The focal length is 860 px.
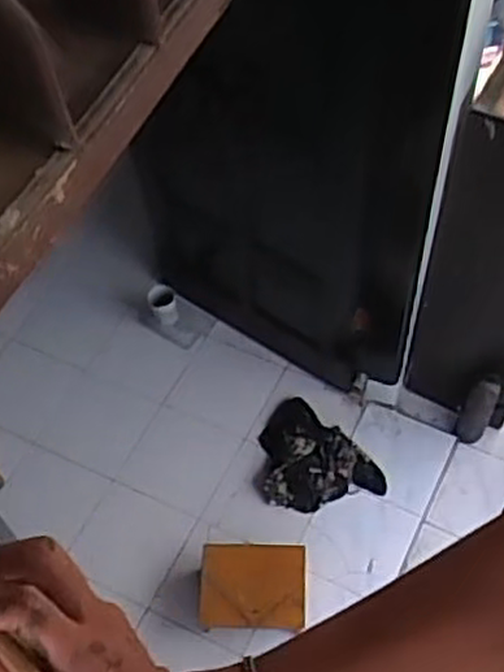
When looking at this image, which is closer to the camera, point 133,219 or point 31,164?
point 31,164

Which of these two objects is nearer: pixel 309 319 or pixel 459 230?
pixel 459 230

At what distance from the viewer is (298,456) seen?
96.06 inches

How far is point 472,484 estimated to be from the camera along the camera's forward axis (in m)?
2.367

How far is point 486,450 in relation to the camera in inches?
94.77

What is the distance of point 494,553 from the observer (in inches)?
16.15

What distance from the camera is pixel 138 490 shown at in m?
2.473

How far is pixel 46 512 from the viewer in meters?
2.393

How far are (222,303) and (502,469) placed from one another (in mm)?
926

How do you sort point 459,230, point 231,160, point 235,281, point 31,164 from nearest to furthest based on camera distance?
point 31,164 < point 459,230 < point 231,160 < point 235,281

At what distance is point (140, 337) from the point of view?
8.993 feet

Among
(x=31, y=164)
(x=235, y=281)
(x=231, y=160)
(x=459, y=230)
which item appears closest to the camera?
(x=31, y=164)

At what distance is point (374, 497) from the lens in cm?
236.3

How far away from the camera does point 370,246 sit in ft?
7.181

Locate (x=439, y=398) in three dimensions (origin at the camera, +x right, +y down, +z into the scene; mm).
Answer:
(537, 180, 2423)

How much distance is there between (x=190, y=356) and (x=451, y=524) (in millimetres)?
962

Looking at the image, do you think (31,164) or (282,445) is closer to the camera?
(31,164)

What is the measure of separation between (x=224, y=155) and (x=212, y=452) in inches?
34.34

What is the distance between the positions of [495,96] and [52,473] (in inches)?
61.79

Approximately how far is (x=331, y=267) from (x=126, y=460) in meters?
0.838

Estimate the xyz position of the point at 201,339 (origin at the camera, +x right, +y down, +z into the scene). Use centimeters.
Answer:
(-15.8, 1.6, 274.8)

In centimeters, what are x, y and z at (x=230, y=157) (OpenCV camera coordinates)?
(-5.1, -44.0, 217.6)

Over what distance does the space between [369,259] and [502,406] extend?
0.548 meters
